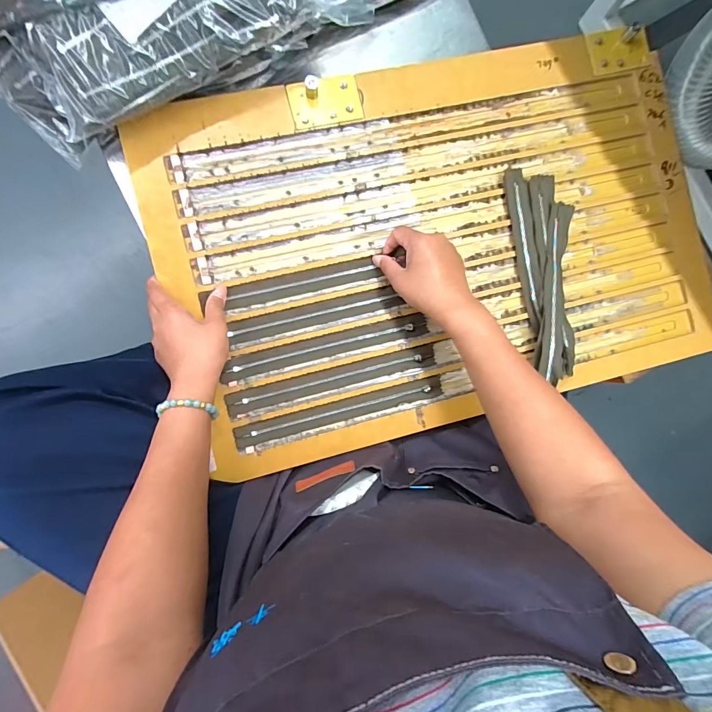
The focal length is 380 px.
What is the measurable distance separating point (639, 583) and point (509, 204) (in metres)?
0.427

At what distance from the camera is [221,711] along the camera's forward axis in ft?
0.566

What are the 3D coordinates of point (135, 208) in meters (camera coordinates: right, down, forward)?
(-0.260, -0.175, 0.458)

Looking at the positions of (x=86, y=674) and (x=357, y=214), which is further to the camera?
(x=357, y=214)

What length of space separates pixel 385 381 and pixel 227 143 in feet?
1.129

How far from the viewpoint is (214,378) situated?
39.2 centimetres

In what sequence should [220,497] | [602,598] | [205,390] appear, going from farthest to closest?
[220,497] > [205,390] > [602,598]

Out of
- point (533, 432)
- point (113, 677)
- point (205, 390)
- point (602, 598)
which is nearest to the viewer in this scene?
point (602, 598)

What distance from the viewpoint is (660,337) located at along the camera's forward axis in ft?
1.644

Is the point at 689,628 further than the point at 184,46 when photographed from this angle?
No

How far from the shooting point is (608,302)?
49.5 centimetres

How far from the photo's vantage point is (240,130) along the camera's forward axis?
46.1 cm

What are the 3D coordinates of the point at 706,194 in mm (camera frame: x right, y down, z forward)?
(989, -455, 1026)

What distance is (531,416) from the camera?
340 millimetres

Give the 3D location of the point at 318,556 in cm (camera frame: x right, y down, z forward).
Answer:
(-2.6, 14.1, 26.6)

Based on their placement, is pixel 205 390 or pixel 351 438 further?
pixel 351 438

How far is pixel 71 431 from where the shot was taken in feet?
1.209

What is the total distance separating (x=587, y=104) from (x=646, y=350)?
34.7 centimetres

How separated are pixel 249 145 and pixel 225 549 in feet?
1.515

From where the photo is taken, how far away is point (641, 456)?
124.3cm

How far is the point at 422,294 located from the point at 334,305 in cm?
11.8

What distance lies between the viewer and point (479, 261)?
0.484 meters

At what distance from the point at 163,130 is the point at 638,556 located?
612mm
